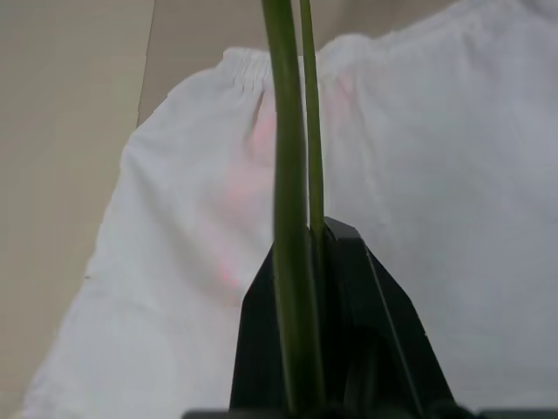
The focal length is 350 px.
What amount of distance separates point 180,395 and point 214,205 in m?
0.111

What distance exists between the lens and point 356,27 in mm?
254

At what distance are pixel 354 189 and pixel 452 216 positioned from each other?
0.051 meters

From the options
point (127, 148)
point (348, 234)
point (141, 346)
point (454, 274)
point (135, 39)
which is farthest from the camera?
point (135, 39)

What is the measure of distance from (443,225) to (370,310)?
125 mm

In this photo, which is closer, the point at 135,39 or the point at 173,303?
the point at 173,303

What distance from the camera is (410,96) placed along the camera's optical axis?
0.196 m

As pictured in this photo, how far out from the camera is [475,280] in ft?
0.511

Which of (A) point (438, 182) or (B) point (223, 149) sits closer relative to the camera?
(A) point (438, 182)

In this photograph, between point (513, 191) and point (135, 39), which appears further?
point (135, 39)

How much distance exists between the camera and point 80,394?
21.7 cm

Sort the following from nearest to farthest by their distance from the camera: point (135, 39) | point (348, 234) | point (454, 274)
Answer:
point (348, 234)
point (454, 274)
point (135, 39)

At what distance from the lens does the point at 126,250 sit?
0.231 metres

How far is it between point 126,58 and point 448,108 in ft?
1.058

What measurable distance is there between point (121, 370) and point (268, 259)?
0.595 ft

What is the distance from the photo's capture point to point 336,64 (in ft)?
0.736

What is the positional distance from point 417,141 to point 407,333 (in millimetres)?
149

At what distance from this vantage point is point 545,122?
6.66 inches

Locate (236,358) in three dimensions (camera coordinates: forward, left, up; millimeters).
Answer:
(59, 7, -26)

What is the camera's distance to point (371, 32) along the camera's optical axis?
247mm

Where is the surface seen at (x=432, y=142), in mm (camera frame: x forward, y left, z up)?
(183, -84, 36)

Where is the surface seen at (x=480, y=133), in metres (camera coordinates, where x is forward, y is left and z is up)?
(0.177, -0.107, 0.040)

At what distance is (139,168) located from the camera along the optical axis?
0.243 meters
